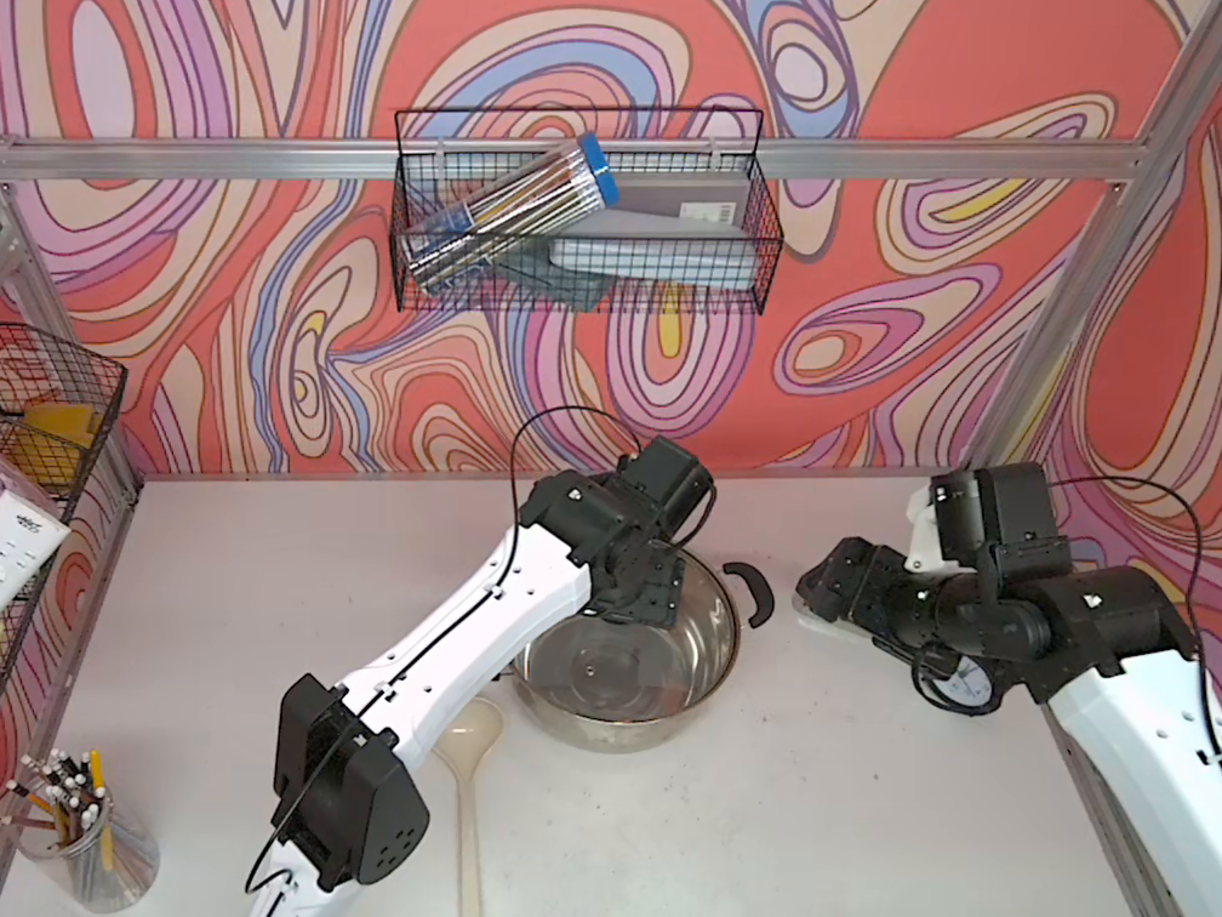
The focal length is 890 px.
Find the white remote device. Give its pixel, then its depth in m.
(9, 546), 0.695 m
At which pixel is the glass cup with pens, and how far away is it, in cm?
(67, 795), 75.1 cm
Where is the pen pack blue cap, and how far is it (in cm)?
(575, 180), 79.2 cm
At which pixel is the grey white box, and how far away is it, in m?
(664, 231), 0.896 m
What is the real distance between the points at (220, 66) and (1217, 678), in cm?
112.2
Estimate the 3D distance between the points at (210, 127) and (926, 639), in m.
0.83
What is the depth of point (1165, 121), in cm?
87.7
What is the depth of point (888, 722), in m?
0.97
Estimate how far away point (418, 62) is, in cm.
86.9
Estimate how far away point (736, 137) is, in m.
0.92
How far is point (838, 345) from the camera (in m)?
1.12
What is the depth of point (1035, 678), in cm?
51.6
